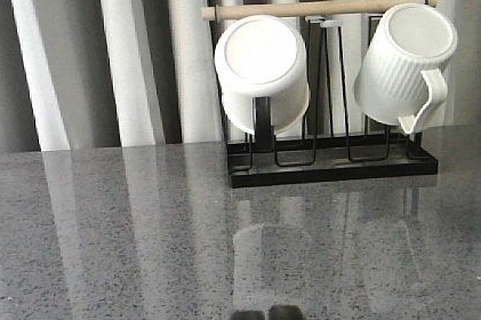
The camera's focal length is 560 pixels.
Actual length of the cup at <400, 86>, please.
0.119 metres.

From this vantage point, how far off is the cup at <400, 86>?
0.541 metres.

